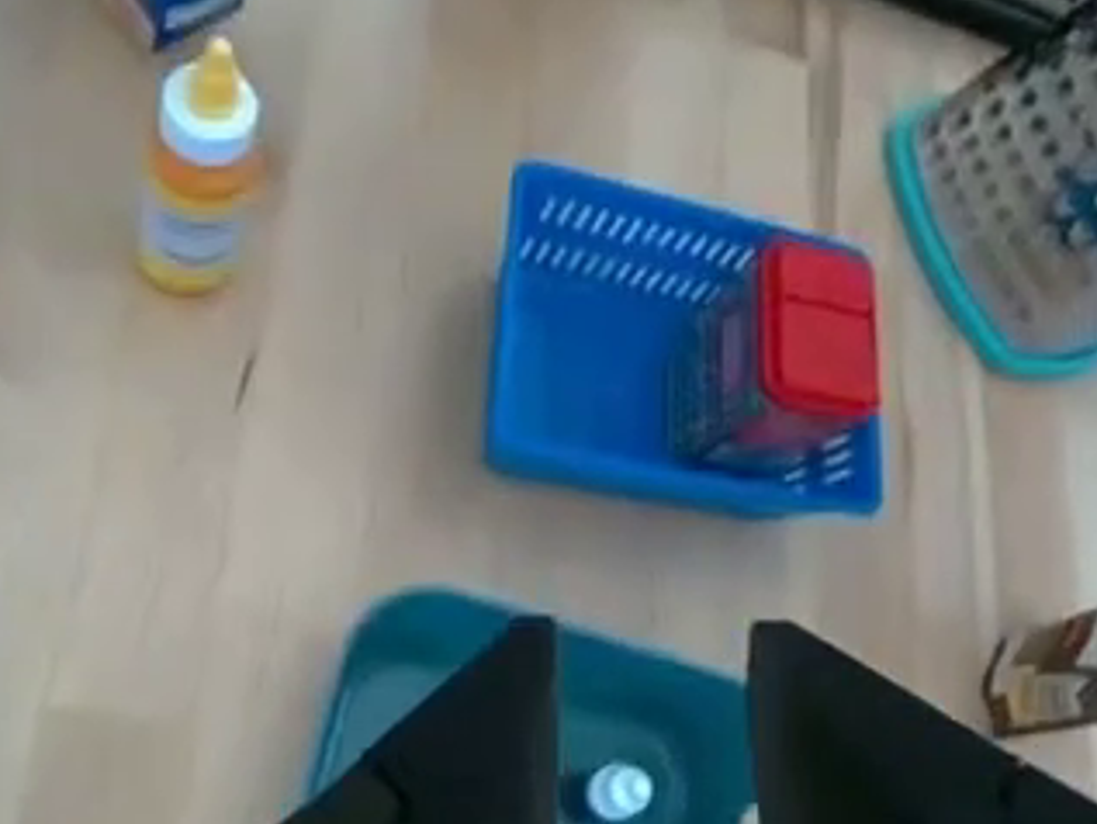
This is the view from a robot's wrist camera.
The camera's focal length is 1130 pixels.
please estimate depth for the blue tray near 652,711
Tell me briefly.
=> Estimated at 40.2 cm.
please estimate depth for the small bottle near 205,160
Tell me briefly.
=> Estimated at 33.3 cm.
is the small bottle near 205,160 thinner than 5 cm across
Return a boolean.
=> true
